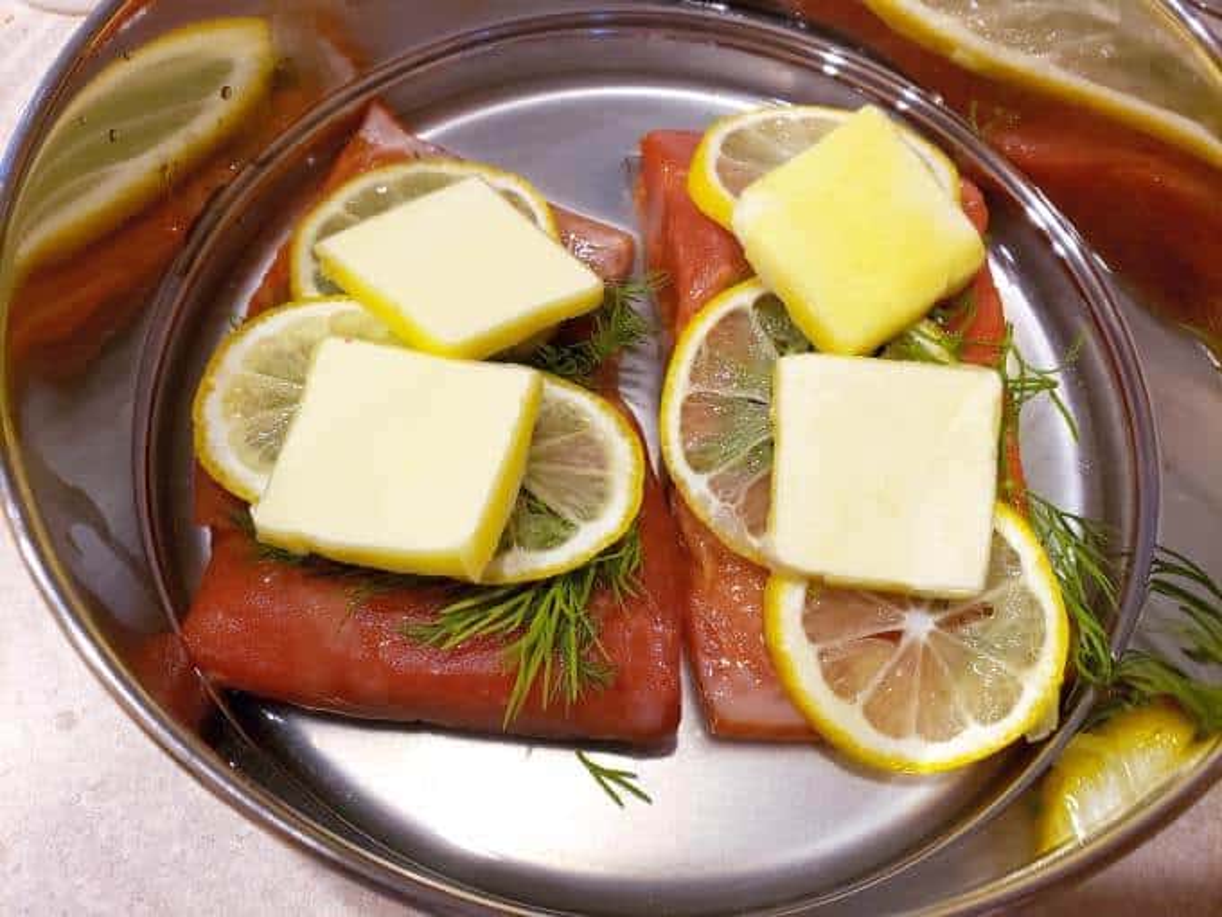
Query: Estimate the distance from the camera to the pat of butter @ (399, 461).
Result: 253 millimeters
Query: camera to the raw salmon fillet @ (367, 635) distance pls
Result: 260 millimeters
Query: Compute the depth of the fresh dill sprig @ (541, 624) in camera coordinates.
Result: 260 millimeters
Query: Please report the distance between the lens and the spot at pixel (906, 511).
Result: 262 millimeters
